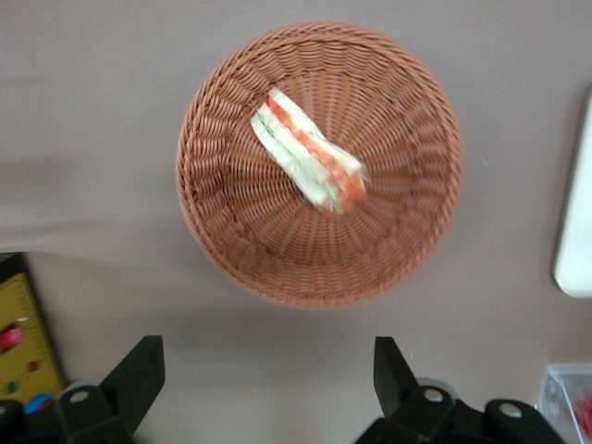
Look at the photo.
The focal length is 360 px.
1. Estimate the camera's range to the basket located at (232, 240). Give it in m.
roughly 0.413 meters
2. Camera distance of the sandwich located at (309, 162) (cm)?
roughly 33.3 centimeters
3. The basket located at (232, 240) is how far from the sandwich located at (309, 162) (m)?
roughly 0.140 meters
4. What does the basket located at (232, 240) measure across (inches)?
roughly 11.3 inches
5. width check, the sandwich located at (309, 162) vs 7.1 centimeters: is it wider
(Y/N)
N
